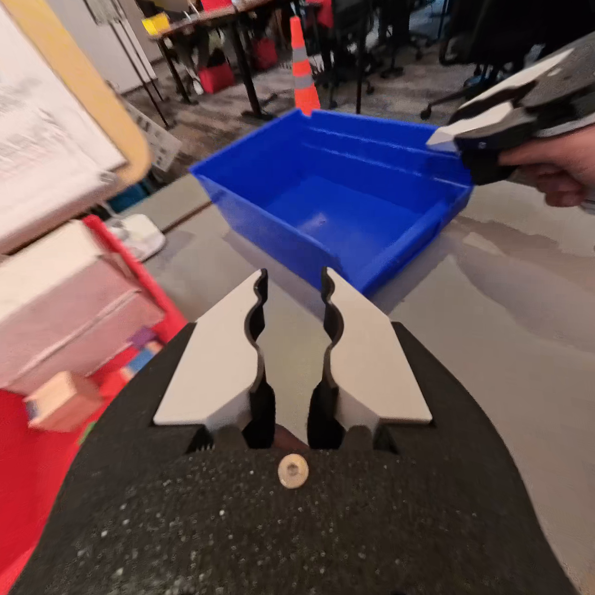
Camera distance of the red mat seen at column 19, row 482 (inches)? Just the number.
=> 8.8
How far is it from the spot at column 308, row 546 over to the paper sheet seen at column 48, row 129 (inches)? Just the number.
=> 18.1
camera to the orange cone seen at column 302, row 74 distance pls
Measure in inches. Just the number.
=> 57.9
Report the depth value at the spot at column 114, row 182. Measure in inches. Just the number.
=> 12.9
checking depth order, the paper sheet seen at column 48, row 129 or the spot at column 581, row 533 nearer the camera?
=> spot at column 581, row 533
